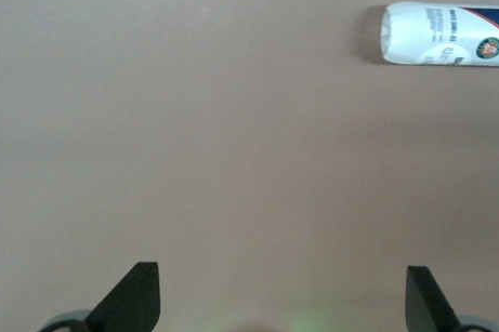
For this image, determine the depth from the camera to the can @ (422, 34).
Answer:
486 mm.
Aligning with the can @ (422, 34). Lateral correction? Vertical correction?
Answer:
Right 141 mm, up 146 mm.
